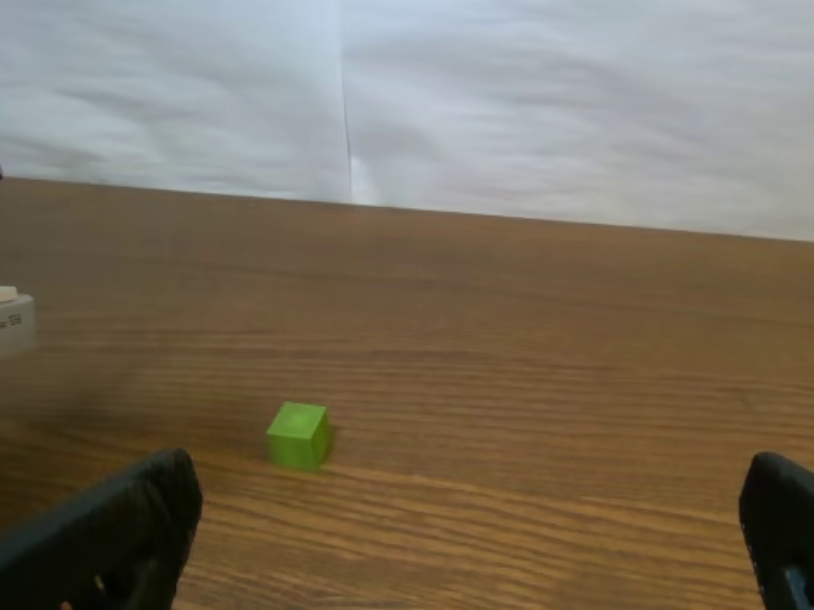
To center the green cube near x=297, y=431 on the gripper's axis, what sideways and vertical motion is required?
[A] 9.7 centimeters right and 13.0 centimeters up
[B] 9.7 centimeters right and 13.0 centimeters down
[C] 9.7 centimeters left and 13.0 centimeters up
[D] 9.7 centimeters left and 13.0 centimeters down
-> D
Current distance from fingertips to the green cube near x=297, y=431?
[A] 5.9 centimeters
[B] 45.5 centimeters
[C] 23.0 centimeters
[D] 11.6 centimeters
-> C
